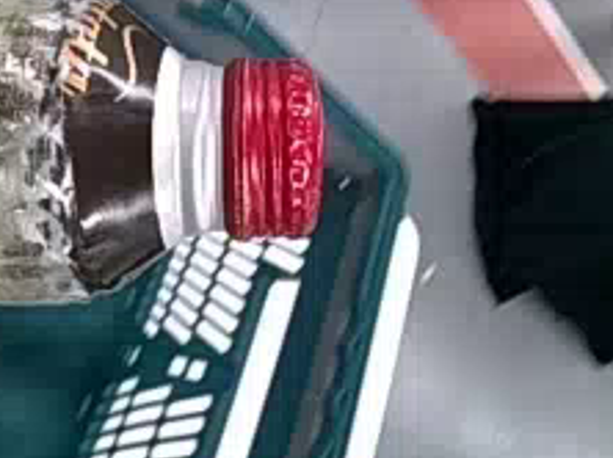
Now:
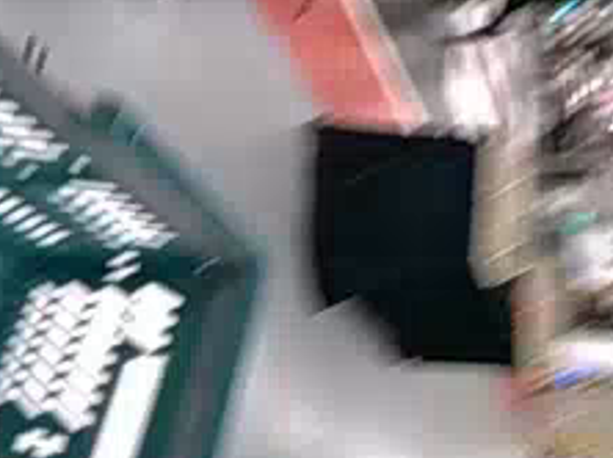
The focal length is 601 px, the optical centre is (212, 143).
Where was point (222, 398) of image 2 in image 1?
[367, 309]
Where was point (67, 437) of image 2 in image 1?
[208, 362]
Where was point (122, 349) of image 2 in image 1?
[262, 273]
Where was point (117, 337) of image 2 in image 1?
[257, 263]
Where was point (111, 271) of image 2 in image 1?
hidden
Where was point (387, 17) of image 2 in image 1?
out of view
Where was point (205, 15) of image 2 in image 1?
out of view
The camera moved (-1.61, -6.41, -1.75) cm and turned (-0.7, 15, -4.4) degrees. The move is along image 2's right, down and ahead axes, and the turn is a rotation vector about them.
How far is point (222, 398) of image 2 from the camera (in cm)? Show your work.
Same point in image 1: (367, 309)
Lens distortion: small
Without the rotation = (367, 309) rotated by (0.7, -15, 4.4) degrees = (194, 301)
Parallax in y = 301 - 398 = -97 px
Pixels from centre = 301 - 143 = 158 px
Depth = (focal length * move down - pixels from centre * move ahead) / parallax = (601 * (-6.41) - 158 * (-1.75)) / (-97) = (-3852.41 - (-276.5)) / (-97) = -3575.91 / (-97) = 36.9 cm
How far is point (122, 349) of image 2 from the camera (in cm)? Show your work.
Same point in image 1: (262, 273)
Lens distortion: small
Without the rotation = (262, 273) rotated by (0.7, -15, 4.4) degrees = (94, 265)
Parallax in y = 265 - 349 = -84 px
Pixels from centre = 265 - 143 = 122 px
Depth = (focal length * move down - pixels from centre * move ahead) / parallax = (601 * (-6.41) - 122 * (-1.75)) / (-84) = (-3852.41 - (-213.5)) / (-84) = -3638.91 / (-84) = 43.3 cm
